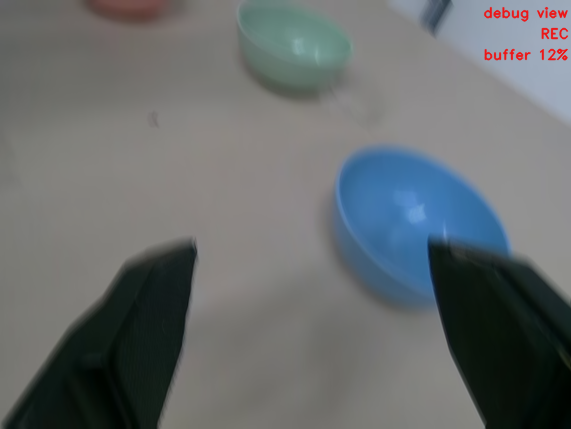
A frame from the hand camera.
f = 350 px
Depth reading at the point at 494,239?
Roughly 26.1 centimeters
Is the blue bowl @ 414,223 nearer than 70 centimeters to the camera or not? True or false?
True
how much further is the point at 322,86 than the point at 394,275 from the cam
Roughly 17.5 centimeters
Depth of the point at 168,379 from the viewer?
Roughly 8.0 centimeters
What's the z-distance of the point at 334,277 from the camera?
Roughly 24.7 centimeters
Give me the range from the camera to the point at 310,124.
Roughly 35.8 centimeters
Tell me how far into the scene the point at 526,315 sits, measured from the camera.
Roughly 6.2 centimeters
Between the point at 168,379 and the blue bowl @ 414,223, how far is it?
Roughly 25.4 centimeters
